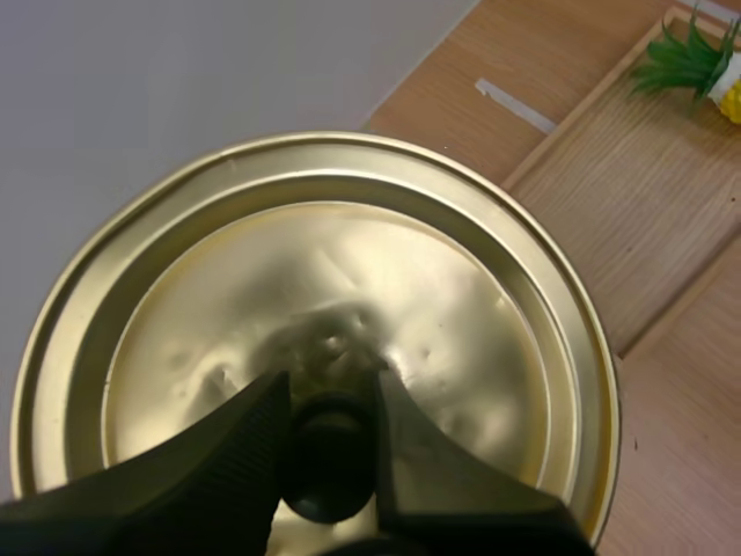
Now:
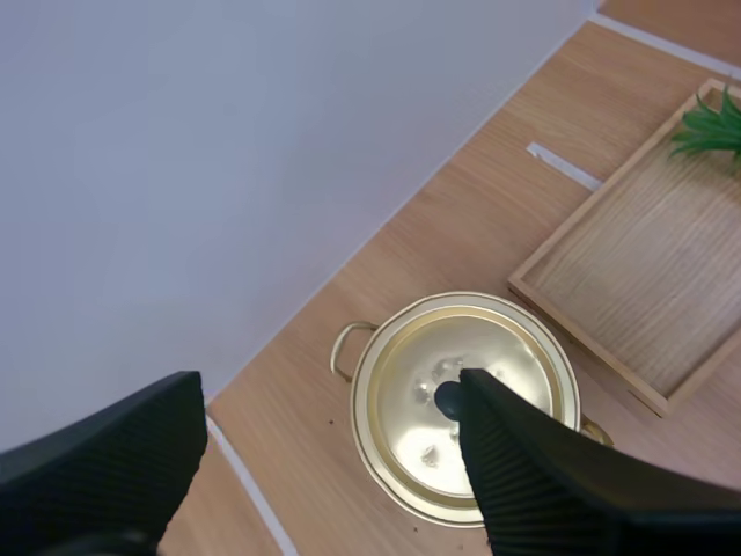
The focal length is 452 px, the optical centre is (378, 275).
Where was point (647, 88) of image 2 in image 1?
[606, 18]
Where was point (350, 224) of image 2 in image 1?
hidden
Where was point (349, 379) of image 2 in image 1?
hidden
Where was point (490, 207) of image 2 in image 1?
hidden
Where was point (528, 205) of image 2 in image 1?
[477, 150]
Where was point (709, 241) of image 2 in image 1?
[666, 188]
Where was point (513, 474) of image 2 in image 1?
on the gripper
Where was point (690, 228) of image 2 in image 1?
[648, 175]
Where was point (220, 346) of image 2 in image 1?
hidden
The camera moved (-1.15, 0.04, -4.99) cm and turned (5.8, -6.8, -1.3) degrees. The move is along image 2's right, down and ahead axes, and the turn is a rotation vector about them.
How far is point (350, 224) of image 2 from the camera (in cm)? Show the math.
In image 1: hidden, so can't triangulate
Estimated depth ≈ 45.7 cm
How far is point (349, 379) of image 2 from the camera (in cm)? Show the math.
In image 1: hidden, so can't triangulate
Estimated depth ≈ 37.4 cm
